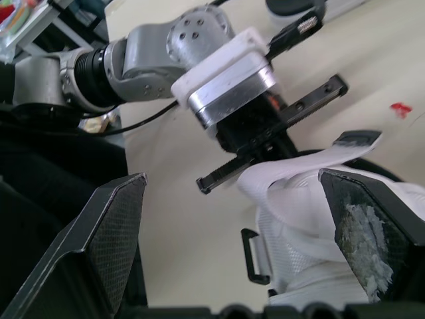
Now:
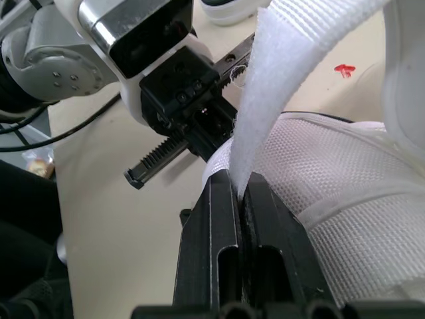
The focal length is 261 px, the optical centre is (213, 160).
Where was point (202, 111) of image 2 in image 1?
[267, 149]
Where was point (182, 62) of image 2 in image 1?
[257, 110]
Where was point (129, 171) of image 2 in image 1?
[201, 180]
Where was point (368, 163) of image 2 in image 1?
hidden
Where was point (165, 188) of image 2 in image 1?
[224, 192]
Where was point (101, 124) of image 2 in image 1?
[168, 120]
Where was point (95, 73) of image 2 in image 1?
hidden
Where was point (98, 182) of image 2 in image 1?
[167, 174]
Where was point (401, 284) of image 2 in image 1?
out of view
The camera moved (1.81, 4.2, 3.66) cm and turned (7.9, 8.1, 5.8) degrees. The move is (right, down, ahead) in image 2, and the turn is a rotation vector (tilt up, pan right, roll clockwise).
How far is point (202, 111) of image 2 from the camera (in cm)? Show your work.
In image 1: (267, 149)
Lens distortion: small
Without the rotation = (267, 149) rotated by (-7.9, -8.1, -5.8) degrees = (230, 181)
Disparity in y = 181 - 111 = 70 px
Pixels from centre = 181 - 160 = 21 px
Depth = (focal length × move down - pixels from centre × move ahead) / disparity = (261 × 4.2 - 21 × 3.66) / 70 = (1096.2 - 76.86) / 70 = 1019.34 / 70 = 14.6 cm
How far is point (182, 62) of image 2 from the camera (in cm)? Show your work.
In image 1: (257, 110)
Lens distortion: small
Without the rotation = (257, 110) rotated by (-7.9, -8.1, -5.8) degrees = (216, 145)
Disparity in y = 145 - 62 = 83 px
Pixels from centre = 145 - 160 = -15 px
Depth = (focal length × move down - pixels from centre × move ahead) / disparity = (261 × 4.2 - (-15) × 3.66) / 83 = (1096.2 - (-54.9)) / 83 = 1151.1 / 83 = 13.9 cm
